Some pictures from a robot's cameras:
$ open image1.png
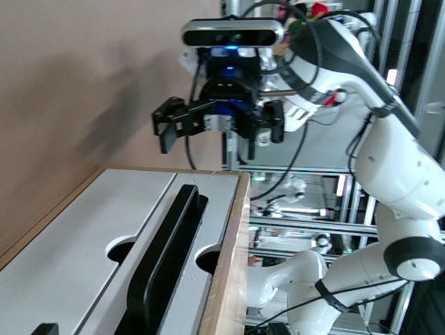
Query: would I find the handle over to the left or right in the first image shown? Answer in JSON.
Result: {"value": "left"}
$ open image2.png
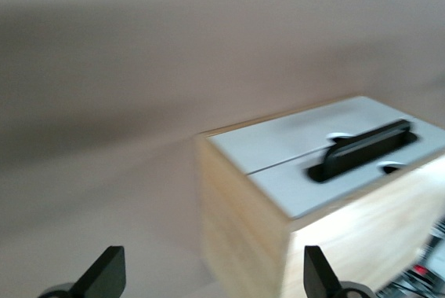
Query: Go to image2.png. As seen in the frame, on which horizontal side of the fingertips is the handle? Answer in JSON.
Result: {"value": "right"}
